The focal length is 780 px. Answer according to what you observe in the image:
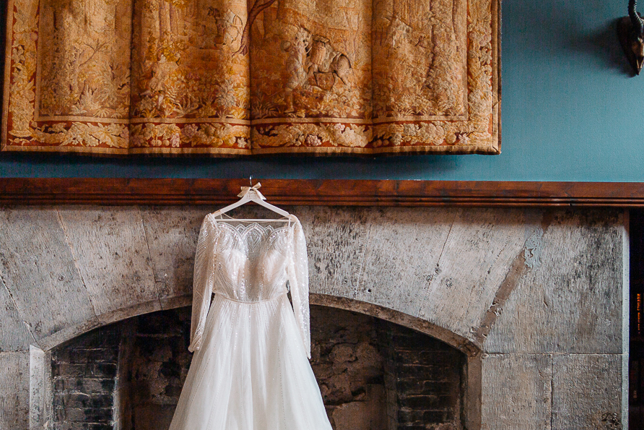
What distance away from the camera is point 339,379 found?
4004 mm

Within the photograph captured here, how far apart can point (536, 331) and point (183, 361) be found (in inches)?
67.9

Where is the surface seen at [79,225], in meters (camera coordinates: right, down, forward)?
(-1.09, 0.05, 3.45)

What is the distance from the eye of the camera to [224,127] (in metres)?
3.45

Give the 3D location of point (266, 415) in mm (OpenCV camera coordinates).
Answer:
(-232, 827, 3156)

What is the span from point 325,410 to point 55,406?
131cm

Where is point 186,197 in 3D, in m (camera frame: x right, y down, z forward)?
(-0.60, -0.07, 3.43)

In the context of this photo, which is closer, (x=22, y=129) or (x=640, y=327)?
(x=22, y=129)

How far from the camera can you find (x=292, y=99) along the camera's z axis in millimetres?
3469

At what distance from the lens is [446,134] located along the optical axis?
349cm

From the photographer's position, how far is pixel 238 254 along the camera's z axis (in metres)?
3.31

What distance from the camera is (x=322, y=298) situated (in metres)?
3.52

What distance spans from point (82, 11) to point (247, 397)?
182cm

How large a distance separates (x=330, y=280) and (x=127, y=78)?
1.27 m

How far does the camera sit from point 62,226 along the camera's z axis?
3442mm

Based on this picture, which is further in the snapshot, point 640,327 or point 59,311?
point 640,327

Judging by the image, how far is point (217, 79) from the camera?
3.47 metres

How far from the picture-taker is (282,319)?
3298mm

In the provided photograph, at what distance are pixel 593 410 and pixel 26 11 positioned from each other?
10.1 feet

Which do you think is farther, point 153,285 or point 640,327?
point 640,327

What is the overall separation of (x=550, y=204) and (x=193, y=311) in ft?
5.37
